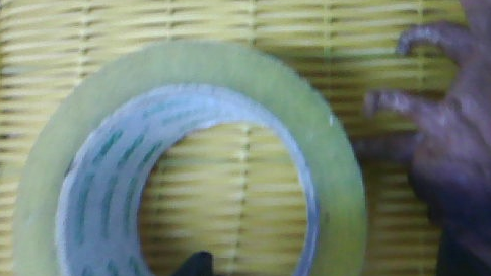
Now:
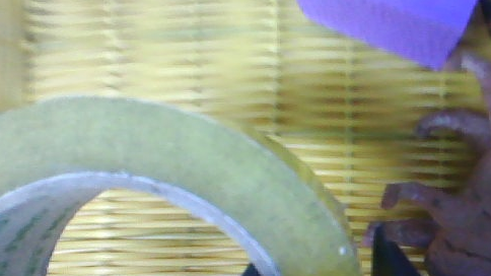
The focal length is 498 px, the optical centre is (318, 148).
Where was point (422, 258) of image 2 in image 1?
[405, 175]
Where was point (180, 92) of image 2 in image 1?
[154, 15]
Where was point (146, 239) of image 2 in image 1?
hidden
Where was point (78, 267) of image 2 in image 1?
hidden
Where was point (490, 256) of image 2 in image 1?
[471, 157]
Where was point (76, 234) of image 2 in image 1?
hidden
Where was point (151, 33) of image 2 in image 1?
out of view
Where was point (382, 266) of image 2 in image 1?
on the gripper
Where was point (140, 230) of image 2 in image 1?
hidden
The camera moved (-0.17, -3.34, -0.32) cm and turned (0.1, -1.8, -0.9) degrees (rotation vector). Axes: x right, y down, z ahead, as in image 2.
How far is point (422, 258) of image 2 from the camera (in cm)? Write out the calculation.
In image 1: (405, 175)
Lens distortion: small
Without the rotation = (405, 175) rotated by (-0.1, 1.8, 0.9) degrees = (421, 178)
Shift in y = 178 − 258 = -80 px
Pixels from centre = 178 − 148 = 30 px
Depth = (focal length × move down − pixels from centre × move ahead) / shift = (498 × (-3.34) − 30 × (-0.32)) / (-80) = (-1663.32 − (-9.6)) / (-80) = -1653.72 / (-80) = 20.7 cm
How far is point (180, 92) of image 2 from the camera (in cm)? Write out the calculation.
In image 1: (154, 15)
Lens distortion: small
Without the rotation = (154, 15) rotated by (-0.1, 1.8, 0.9) degrees = (173, 15)
Shift in y = 15 − 92 = -77 px
Pixels from centre = 15 − 148 = -133 px
Depth = (focal length × move down − pixels from centre × move ahead) / shift = (498 × (-3.34) − (-133) × (-0.32)) / (-77) = (-1663.32 − 42.56) / (-77) = -1705.88 / (-77) = 22.2 cm
